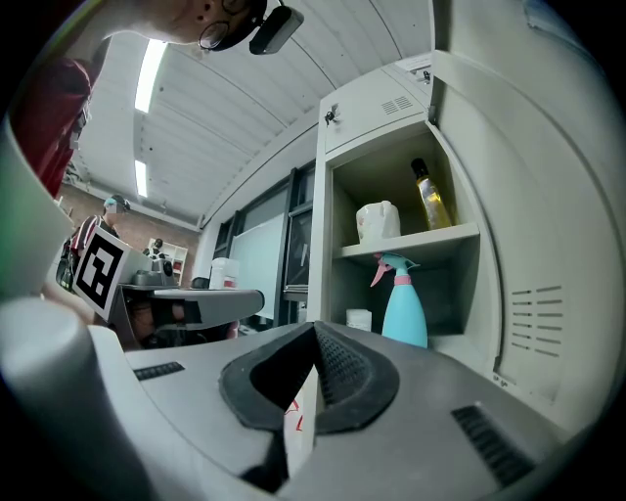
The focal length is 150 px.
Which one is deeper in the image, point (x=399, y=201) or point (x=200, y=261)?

Point (x=200, y=261).

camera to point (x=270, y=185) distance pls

~2.17 metres.

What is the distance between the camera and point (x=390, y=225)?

~0.26 metres.

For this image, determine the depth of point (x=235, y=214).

~2.83 metres.

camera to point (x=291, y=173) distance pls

~1.81 metres.

